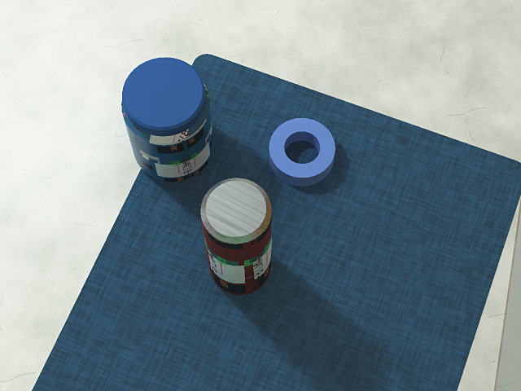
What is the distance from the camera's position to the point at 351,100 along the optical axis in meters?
0.926

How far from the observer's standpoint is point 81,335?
0.839 meters

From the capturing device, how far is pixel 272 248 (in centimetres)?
86.9

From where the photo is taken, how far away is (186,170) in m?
0.873

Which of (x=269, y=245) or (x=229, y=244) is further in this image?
(x=269, y=245)

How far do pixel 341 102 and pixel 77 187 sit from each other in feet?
0.832

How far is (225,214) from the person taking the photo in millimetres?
737

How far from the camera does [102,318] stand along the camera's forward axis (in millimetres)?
845

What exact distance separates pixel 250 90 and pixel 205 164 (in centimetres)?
9.0

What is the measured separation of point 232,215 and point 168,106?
0.407 feet

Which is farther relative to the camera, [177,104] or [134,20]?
[134,20]

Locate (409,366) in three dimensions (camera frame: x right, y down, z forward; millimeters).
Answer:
(123, 142, 827)

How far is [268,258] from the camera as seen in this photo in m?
0.808

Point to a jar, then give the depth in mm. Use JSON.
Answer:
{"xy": [168, 119], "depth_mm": 803}

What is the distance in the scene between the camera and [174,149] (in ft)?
2.719

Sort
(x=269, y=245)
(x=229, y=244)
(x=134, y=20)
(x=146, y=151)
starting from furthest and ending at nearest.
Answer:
(x=134, y=20) > (x=146, y=151) > (x=269, y=245) > (x=229, y=244)

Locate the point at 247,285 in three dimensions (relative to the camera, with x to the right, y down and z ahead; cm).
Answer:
(-1.0, 7.5, 82.7)

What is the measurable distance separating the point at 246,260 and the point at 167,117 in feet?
0.440
